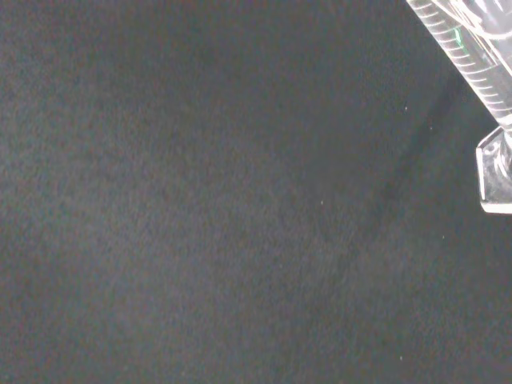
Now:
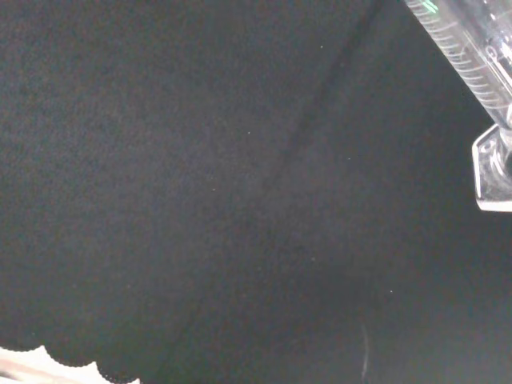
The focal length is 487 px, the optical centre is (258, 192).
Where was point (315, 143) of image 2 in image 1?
[399, 216]
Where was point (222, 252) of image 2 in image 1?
[291, 340]
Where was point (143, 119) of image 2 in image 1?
[208, 187]
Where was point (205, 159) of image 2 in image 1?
[272, 231]
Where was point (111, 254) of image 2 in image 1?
[168, 335]
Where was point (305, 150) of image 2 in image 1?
[387, 224]
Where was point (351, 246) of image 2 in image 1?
[449, 344]
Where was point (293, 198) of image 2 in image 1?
[374, 279]
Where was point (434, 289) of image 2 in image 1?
out of view
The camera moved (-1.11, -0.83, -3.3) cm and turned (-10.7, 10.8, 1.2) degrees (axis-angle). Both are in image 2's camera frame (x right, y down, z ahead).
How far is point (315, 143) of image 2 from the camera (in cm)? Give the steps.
In image 1: (399, 216)
Lens distortion: small
Corrected for the turn = (399, 216) rotated by (10.7, -10.8, -1.2) degrees = (304, 123)
Disparity in y = 123 − 143 = -20 px
Pixels from centre = 123 − 192 = -69 px
Depth = (focal length × move down − pixels from centre × move ahead) ÷ disparity = (487 × (-0.83) − (-69) × (-3.3)) ÷ (-20) = (-404.21 − 227.7) ÷ (-20) = -631.91 ÷ (-20) = 31.6 cm
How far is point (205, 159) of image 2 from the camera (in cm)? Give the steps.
In image 1: (272, 231)
Lens distortion: small
Corrected for the turn = (272, 231) rotated by (10.7, -10.8, -1.2) degrees = (179, 140)
Disparity in x = 179 − 205 = -26 px
Pixels from centre = 179 − 258 = -79 px
Depth = (focal length × move right − pixels from centre × move ahead) ÷ disparity = (487 × (-1.11) − (-79) × (-3.3)) ÷ (-26) = (-540.57 − 260.7) ÷ (-26) = -801.27 ÷ (-26) = 30.8 cm
